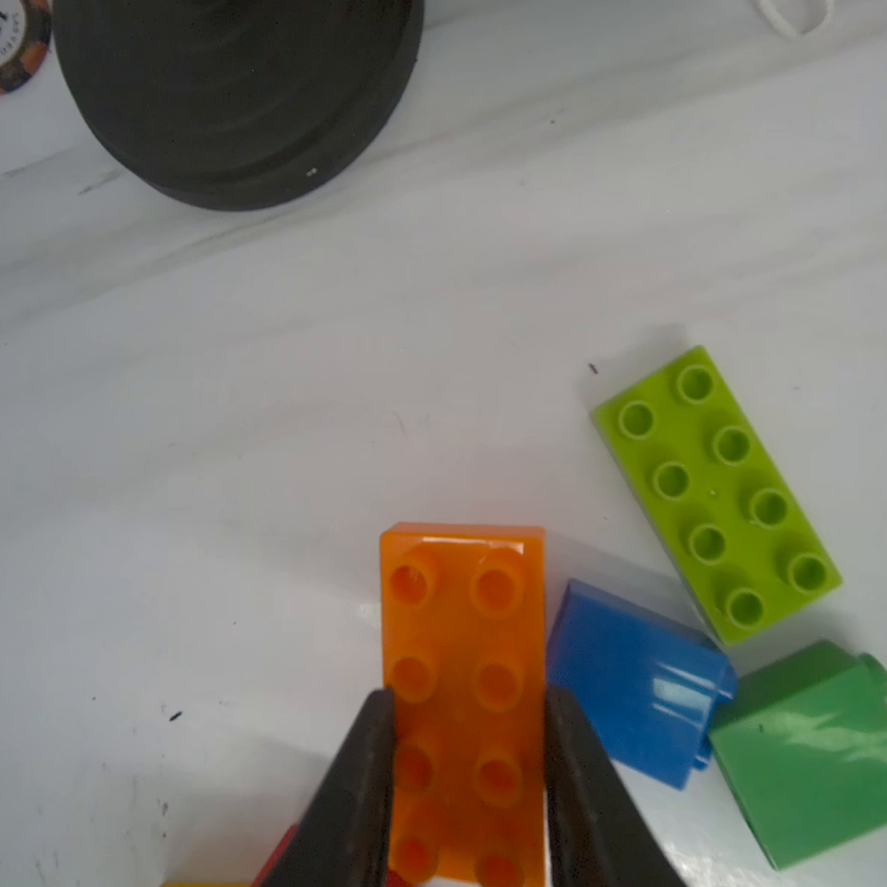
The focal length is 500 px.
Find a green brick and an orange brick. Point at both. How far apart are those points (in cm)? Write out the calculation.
Green brick: pixel (708, 485), depth: about 12.3 cm
Orange brick: pixel (460, 574), depth: about 8.8 cm
Gap across the image: about 6.1 cm
Depth gap = 12.3 - 8.8 = 3.5 cm
Total distance = sqrt(gap across the image^2 + depth gap^2) = sqrt(6.1^2 + 3.5^2) = 7.0 cm
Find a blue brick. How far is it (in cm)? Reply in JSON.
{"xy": [649, 677], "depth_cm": 11.7}
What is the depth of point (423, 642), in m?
0.088
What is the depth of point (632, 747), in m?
0.118
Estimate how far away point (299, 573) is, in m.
0.146
